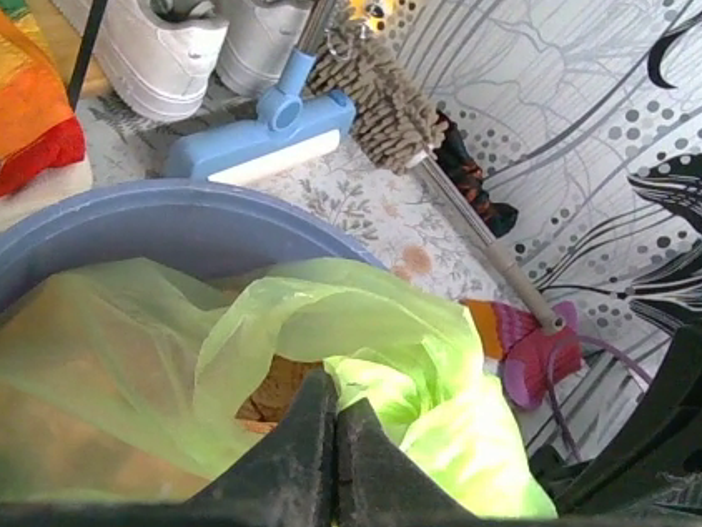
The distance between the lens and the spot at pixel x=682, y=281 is 786 mm.
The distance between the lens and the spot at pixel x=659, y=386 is 271 mm.
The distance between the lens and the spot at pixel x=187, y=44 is 552 mm.
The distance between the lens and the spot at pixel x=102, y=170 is 600 mm.
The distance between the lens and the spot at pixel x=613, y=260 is 836 mm.
